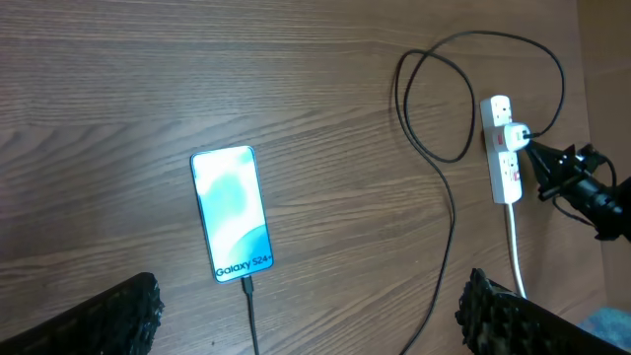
> How far must the end effector move forward until its tips are level with the phone located at x=224, y=167?
approx. 28.3 centimetres
> Test item: indicate whether the phone located at x=224, y=167 is located left or right of the gripper.
left
